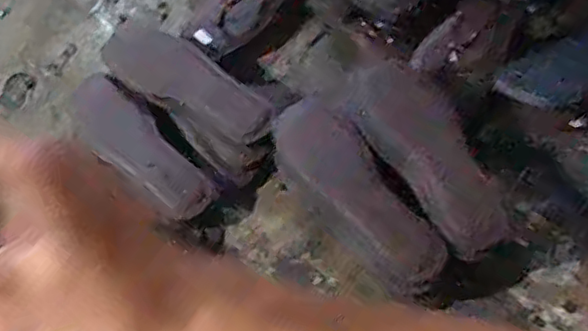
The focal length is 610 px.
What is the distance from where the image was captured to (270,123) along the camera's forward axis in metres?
0.707

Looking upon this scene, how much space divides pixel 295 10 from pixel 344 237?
0.316m

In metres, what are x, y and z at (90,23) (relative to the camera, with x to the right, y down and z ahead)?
(-0.290, -0.203, 0.842)

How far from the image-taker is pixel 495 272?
686 millimetres

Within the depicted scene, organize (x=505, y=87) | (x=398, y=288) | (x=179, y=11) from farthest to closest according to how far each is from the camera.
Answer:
(x=179, y=11)
(x=505, y=87)
(x=398, y=288)

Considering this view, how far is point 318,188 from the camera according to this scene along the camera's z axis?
69.5 cm

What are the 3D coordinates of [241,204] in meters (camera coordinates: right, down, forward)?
(-0.060, 0.045, 0.695)

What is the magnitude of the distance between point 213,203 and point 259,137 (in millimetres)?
92

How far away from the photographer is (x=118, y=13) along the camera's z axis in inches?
33.60

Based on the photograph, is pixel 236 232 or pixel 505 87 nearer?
pixel 236 232

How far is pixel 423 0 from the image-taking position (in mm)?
797

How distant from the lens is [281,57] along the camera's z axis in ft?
2.652

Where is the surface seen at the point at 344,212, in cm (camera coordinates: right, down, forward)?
(5.5, 5.2, 69.3)

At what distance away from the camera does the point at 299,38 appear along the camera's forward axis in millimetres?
811

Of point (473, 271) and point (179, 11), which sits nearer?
point (473, 271)

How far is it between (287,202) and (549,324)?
29.5 cm

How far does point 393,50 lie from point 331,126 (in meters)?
0.168

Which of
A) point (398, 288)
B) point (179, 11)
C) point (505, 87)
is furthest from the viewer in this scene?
point (179, 11)

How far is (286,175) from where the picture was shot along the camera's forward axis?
0.697m

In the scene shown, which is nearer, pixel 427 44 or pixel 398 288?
pixel 398 288

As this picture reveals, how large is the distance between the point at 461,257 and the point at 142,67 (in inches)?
17.61

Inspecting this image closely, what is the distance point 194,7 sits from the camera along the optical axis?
0.839m

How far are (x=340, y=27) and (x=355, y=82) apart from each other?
7.8 centimetres
